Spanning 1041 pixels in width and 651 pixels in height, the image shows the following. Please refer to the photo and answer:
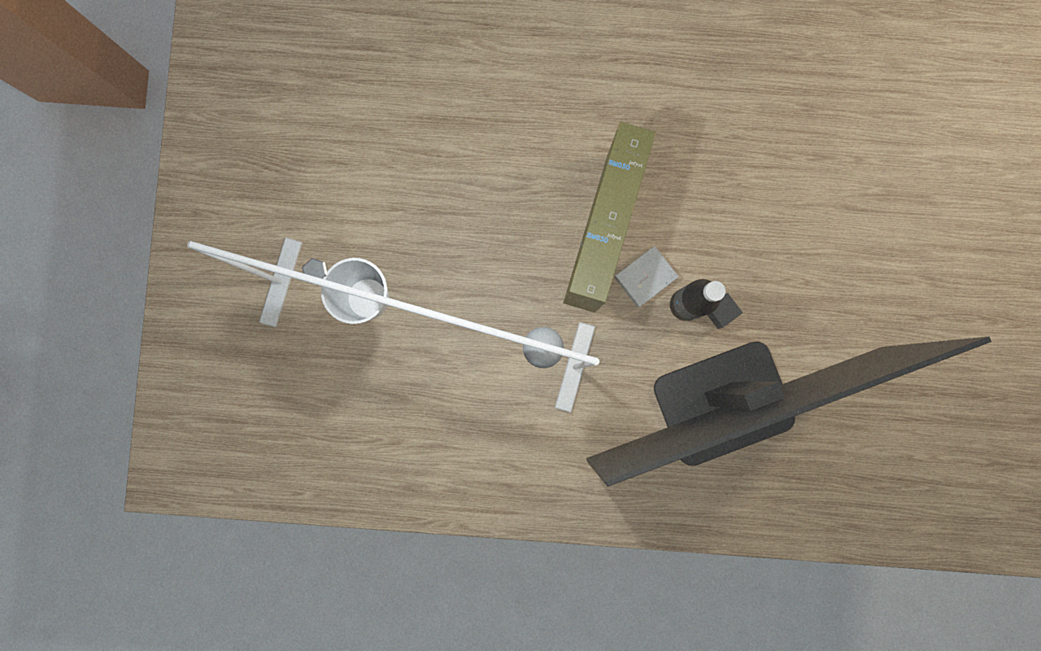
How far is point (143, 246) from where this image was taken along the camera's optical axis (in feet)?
7.54

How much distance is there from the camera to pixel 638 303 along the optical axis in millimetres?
1499

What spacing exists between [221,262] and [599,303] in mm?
696

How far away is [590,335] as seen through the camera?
151.1cm

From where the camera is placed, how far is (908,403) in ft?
4.97

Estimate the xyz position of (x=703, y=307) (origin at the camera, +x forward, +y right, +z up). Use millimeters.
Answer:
(1359, 294, 29)

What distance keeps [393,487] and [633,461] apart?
51.5 centimetres

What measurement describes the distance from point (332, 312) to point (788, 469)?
86.6cm

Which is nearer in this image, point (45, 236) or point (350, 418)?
point (350, 418)

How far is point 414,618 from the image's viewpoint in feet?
7.32

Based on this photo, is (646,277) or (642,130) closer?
(642,130)

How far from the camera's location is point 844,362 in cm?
141.1

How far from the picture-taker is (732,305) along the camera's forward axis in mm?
1482

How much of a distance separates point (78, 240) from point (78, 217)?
6.3cm

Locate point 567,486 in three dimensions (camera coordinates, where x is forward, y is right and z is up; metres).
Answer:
(1.505, 0.083, -0.286)

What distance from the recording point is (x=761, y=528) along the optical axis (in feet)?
4.92

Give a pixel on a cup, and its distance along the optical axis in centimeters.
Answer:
(357, 279), 122.2 centimeters

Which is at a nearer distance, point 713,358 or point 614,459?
point 614,459

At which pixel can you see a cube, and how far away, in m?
(725,312), 1.481 m
